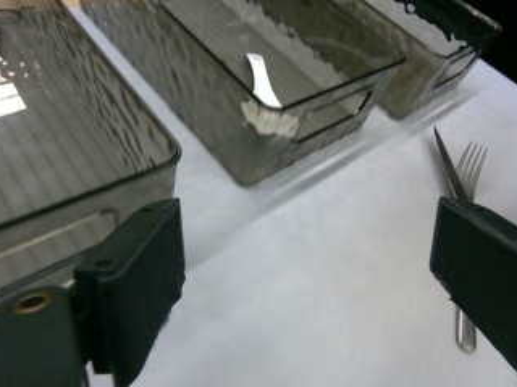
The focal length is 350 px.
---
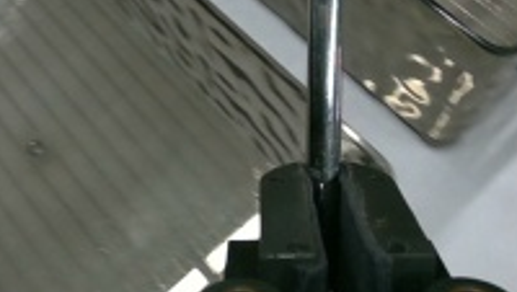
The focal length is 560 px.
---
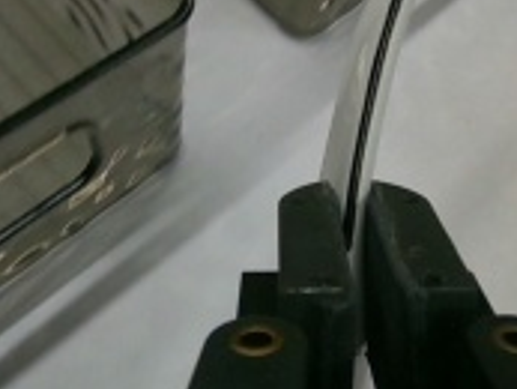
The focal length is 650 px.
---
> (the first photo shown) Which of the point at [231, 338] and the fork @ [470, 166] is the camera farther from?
fork @ [470, 166]
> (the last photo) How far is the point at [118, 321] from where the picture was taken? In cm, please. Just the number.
19.6
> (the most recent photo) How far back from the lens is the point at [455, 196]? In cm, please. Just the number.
22.6
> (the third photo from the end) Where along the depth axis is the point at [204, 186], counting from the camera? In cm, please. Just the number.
25.0
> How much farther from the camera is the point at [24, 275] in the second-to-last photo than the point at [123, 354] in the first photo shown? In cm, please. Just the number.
16.0
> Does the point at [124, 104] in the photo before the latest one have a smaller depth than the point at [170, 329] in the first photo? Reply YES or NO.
NO
